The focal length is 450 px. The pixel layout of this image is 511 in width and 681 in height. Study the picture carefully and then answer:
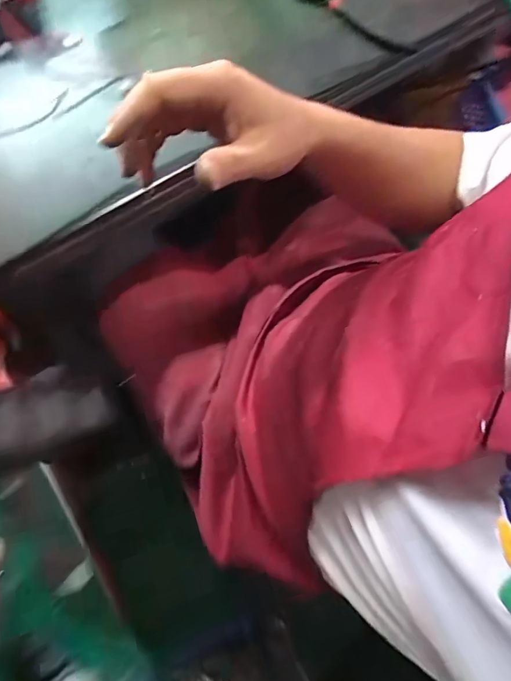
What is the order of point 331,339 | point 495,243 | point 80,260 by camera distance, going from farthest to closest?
point 80,260, point 331,339, point 495,243

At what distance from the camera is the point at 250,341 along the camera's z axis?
51.7 cm

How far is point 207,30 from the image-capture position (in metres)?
0.490

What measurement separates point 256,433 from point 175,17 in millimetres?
474

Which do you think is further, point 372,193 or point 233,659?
point 233,659

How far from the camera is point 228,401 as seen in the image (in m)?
0.504

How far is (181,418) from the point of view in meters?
0.540

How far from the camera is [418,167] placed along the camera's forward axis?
41.5 centimetres

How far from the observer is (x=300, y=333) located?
0.426m

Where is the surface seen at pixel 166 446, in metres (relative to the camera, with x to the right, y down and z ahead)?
(-0.108, 0.127, 0.544)

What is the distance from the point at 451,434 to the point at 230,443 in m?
0.313

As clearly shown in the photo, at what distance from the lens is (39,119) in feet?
1.464

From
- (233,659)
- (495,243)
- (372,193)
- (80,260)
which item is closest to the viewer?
(495,243)

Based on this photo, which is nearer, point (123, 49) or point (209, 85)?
point (209, 85)

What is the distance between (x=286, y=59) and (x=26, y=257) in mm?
365

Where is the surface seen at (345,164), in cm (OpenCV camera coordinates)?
(8.1, -15.9, 39.6)

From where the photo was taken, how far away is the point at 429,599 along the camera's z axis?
237 millimetres

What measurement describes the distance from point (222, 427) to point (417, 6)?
55.3cm

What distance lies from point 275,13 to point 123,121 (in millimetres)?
364

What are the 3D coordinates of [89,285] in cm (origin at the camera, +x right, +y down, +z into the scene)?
(-19.8, -6.5, 51.7)

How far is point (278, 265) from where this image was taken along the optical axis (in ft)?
1.911

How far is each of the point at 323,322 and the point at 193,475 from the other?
257 millimetres
